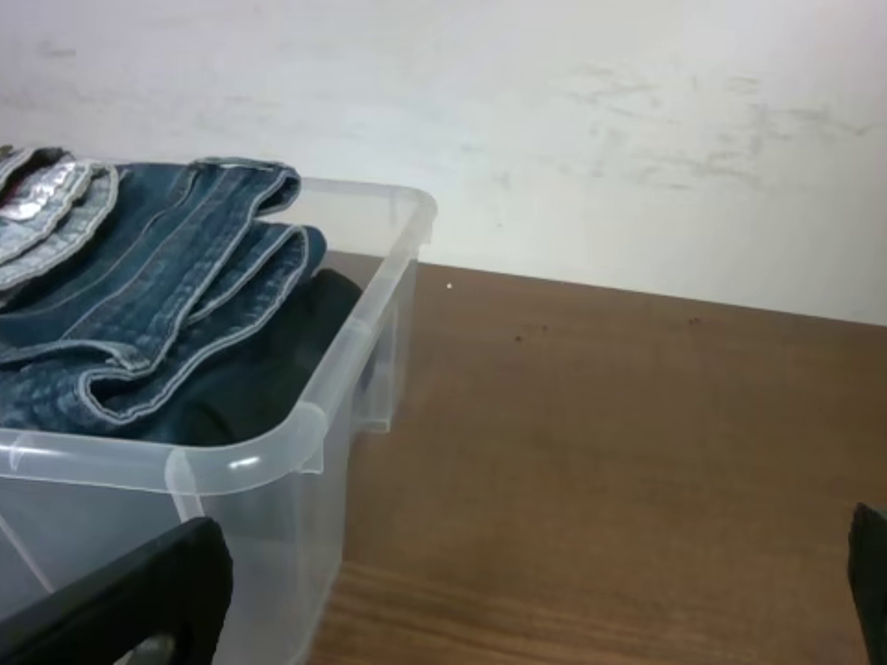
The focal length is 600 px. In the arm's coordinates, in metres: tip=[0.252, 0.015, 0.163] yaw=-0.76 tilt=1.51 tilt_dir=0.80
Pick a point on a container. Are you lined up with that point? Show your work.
Container: at (48, 501)
Going straight down, the gripper lands: below the image
Offset right in the image ≈ -0.137 m
Offset up in the image ≈ 0.067 m
Image right, in the arm's axes = (cos(yaw), sin(yaw)) = (cos(-0.76), sin(-0.76)) = (0.725, -0.689)
Image up, in the arm's axes = (-sin(yaw), cos(yaw)) = (0.689, 0.725)
Move = offset right * image right + offset up * image up = -0.137 * (0.725, -0.689) + 0.067 * (0.689, 0.725) = (-0.053, 0.143) m
Goal = tip + move = (0.252, 0.015) + (-0.053, 0.143) = (0.199, 0.158) m
Distance to move = sqrt((-0.053)^2 + 0.143^2) = 0.153 m
Lined up (within 0.02 m)? 0.153 >= 0.02, so no
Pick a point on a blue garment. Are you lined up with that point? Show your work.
Blue garment: at (72, 362)
Going straight down, the gripper lands: below the image
Offset right in the image ≈ -0.157 m
Offset up in the image ≈ 0.117 m
Image right, in the arm's axes = (cos(yaw), sin(yaw)) = (cos(-0.76), sin(-0.76)) = (0.725, -0.689)
Image up, in the arm's axes = (-sin(yaw), cos(yaw)) = (0.689, 0.725)
Move = offset right * image right + offset up * image up = -0.157 * (0.725, -0.689) + 0.117 * (0.689, 0.725) = (-0.033, 0.193) m
Goal = tip + move = (0.252, 0.015) + (-0.033, 0.193) = (0.219, 0.208) m
Distance to move = sqrt((-0.033)^2 + 0.193^2) = 0.196 m
Lined up (within 0.02 m)? 0.196 >= 0.02, so no
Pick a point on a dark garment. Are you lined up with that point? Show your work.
Dark garment: at (237, 396)
Going straight down, the gripper lands: below the image
Offset right in the image ≈ -0.110 m
Offset up in the image ≈ 0.140 m
Image right, in the arm's axes = (cos(yaw), sin(yaw)) = (cos(-0.76), sin(-0.76)) = (0.725, -0.689)
Image up, in the arm's axes = (-sin(yaw), cos(yaw)) = (0.689, 0.725)
Move = offset right * image right + offset up * image up = -0.110 * (0.725, -0.689) + 0.140 * (0.689, 0.725) = (0.017, 0.177) m
Goal = tip + move = (0.252, 0.015) + (0.017, 0.177) = (0.269, 0.192) m
Distance to move = sqrt(0.017^2 + 0.177^2) = 0.178 m
Lined up (within 0.02 m)? 0.178 >= 0.02, so no
